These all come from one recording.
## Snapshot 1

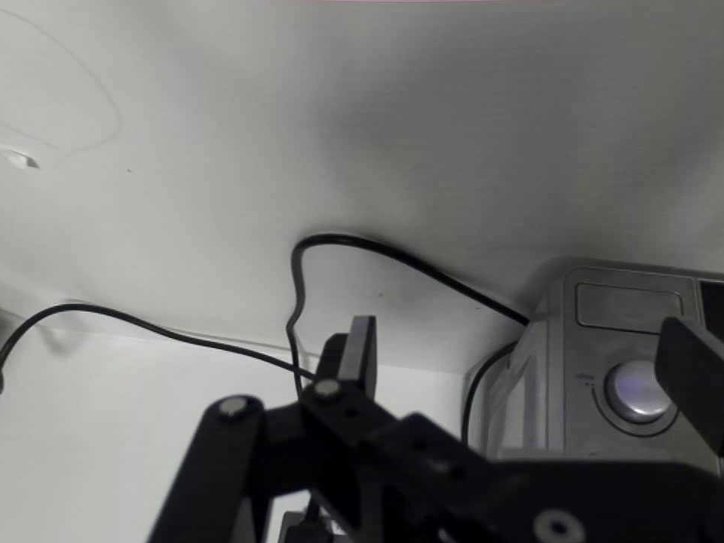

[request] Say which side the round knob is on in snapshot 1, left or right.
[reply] right
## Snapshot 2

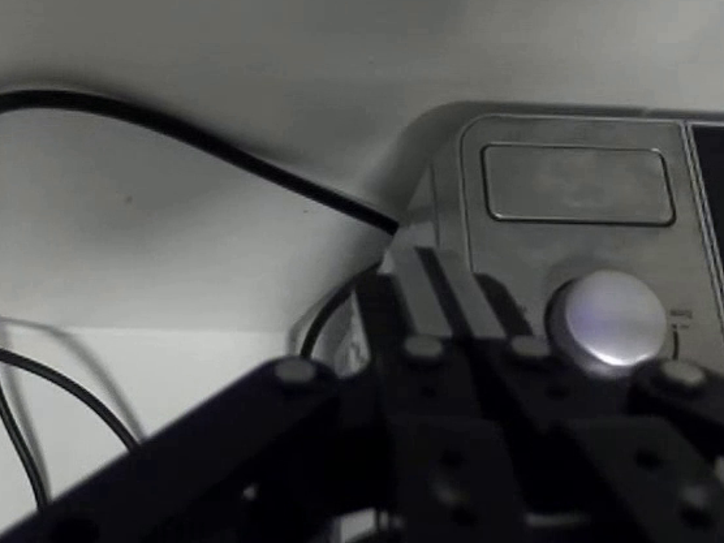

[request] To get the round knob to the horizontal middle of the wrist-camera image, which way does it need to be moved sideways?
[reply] left
